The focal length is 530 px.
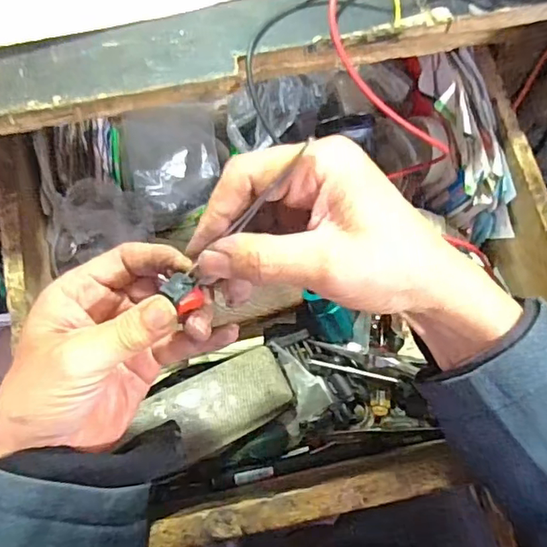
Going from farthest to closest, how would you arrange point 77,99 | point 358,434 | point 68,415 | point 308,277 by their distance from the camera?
point 358,434
point 77,99
point 68,415
point 308,277

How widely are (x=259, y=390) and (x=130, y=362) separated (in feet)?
0.45

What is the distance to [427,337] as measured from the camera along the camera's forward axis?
0.29 meters

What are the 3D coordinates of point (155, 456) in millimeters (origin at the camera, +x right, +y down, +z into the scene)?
(-75, 115, 337)

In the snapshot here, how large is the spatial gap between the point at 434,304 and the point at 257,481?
0.756ft

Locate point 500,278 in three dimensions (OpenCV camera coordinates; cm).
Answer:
(19.1, 0.3, 45.9)

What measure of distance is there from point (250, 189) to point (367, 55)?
20.7 centimetres

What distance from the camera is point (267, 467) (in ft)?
1.39

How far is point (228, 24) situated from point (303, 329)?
0.806 ft

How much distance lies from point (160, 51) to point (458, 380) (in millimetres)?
257

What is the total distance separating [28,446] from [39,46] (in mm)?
239

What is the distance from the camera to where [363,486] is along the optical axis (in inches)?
13.24

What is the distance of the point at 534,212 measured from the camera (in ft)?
1.29

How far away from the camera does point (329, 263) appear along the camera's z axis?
23.8cm

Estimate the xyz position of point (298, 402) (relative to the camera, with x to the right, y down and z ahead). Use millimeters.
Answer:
(20, 104, 438)

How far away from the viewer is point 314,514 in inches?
12.99

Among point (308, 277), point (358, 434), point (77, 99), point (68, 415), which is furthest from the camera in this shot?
point (358, 434)

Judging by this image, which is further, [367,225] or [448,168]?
[448,168]

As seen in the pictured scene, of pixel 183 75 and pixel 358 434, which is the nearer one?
pixel 183 75

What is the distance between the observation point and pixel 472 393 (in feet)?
0.92

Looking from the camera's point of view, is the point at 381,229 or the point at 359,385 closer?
the point at 381,229

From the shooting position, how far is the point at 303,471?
1.408 ft

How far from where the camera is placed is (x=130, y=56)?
32.0 centimetres
